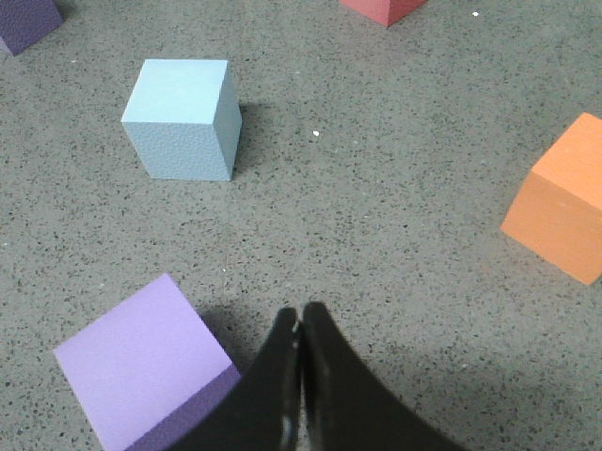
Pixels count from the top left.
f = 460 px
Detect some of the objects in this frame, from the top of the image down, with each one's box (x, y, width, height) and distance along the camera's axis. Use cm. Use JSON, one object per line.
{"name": "light blue cube", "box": [121, 59, 121, 121], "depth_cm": 29.5}
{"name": "orange cube", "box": [501, 113, 101, 172], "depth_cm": 25.9}
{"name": "purple cube", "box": [55, 274, 185, 177], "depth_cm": 20.6}

